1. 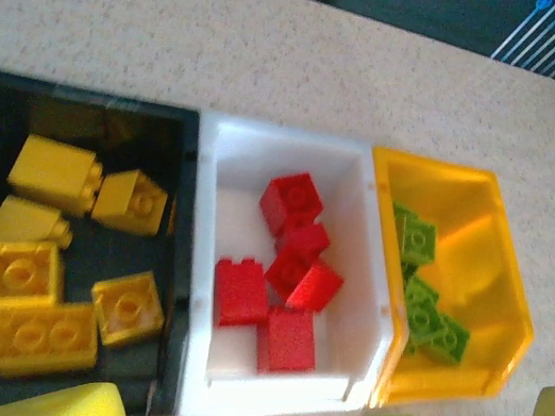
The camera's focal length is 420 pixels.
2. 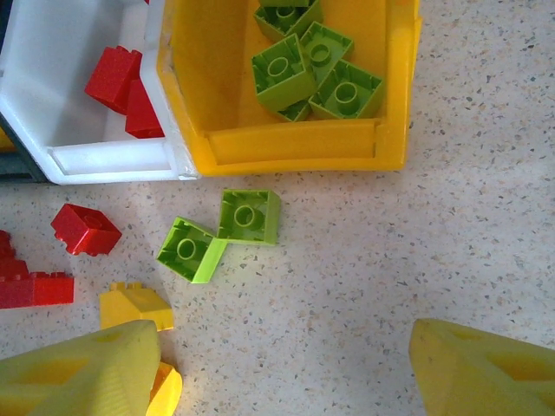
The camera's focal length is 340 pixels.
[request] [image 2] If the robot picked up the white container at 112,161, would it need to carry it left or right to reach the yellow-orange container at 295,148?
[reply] Right
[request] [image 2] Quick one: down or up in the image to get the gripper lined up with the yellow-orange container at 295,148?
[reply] Up
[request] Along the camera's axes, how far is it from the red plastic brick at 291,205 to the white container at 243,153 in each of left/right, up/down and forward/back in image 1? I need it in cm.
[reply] 3.2cm to the left, 3.3cm up, 1.7cm back
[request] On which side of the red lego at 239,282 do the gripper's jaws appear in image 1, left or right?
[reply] Right
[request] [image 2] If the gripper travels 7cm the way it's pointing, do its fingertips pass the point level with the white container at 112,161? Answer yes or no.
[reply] No
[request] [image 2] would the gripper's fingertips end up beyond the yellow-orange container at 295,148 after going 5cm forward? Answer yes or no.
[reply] No
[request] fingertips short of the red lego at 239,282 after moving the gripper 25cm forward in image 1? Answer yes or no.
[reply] No
